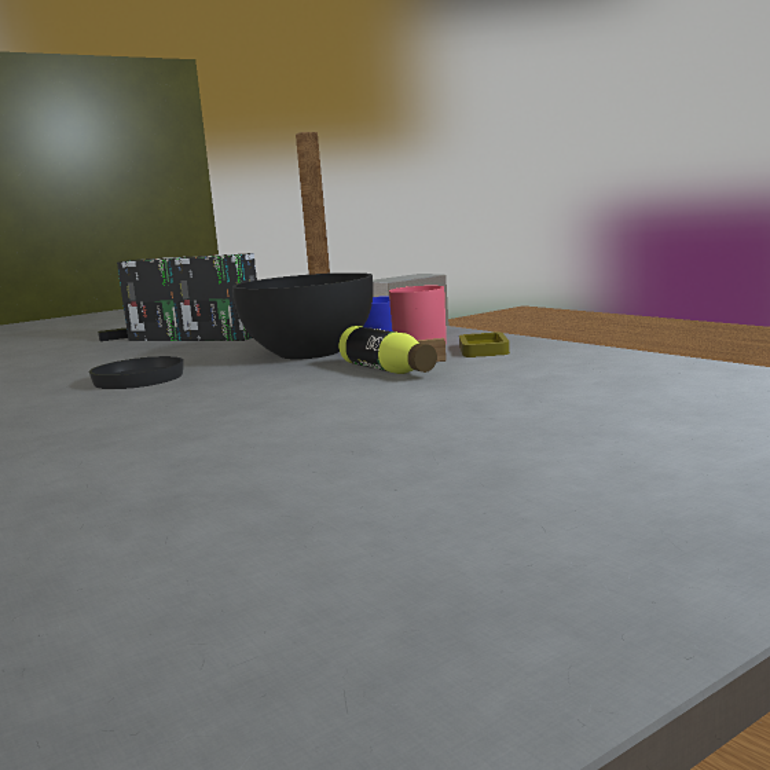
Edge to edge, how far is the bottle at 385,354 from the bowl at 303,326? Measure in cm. 2.9
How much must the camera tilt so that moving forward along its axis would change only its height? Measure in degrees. 77
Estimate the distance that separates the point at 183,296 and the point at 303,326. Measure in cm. 34.6
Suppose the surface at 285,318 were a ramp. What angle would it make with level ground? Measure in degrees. 75
